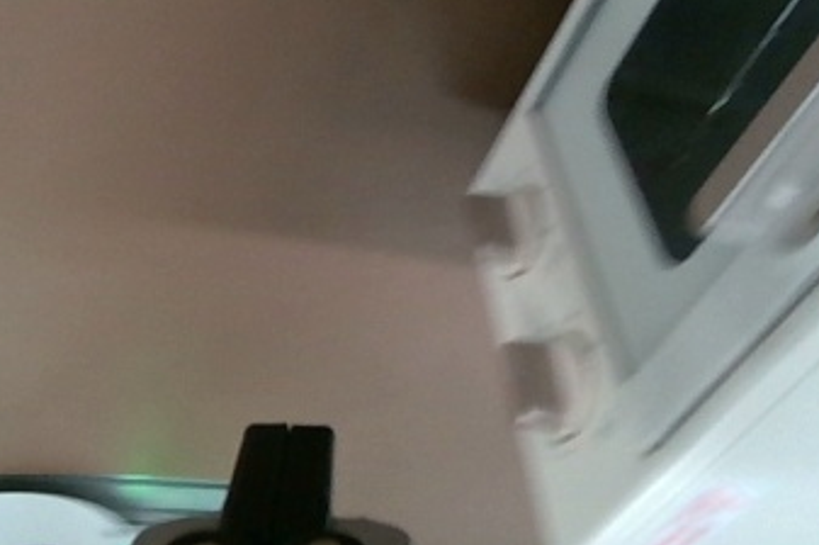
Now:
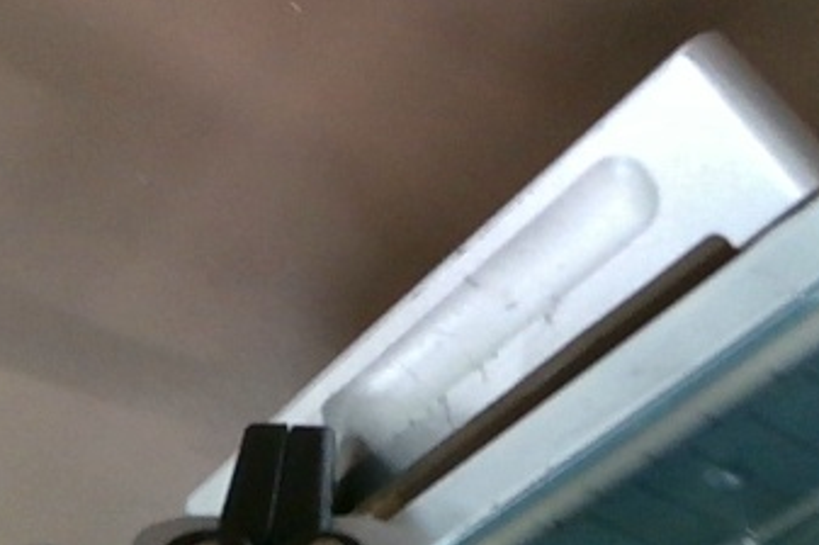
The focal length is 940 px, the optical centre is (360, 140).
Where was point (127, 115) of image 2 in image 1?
out of view
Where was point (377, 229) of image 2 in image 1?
out of view
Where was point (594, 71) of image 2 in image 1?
out of view
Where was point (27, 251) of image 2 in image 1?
out of view
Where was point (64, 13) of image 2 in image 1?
out of view
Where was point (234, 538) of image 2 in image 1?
on the gripper
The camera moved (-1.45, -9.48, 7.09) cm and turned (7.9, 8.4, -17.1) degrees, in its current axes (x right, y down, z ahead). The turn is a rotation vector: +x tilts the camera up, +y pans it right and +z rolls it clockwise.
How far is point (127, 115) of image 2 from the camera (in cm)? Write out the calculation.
In image 1: out of view, so can't triangulate
Depth by eye ≈ 26.0 cm
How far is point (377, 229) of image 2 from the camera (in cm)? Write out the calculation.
In image 1: out of view, so can't triangulate
Depth by eye ≈ 28.8 cm
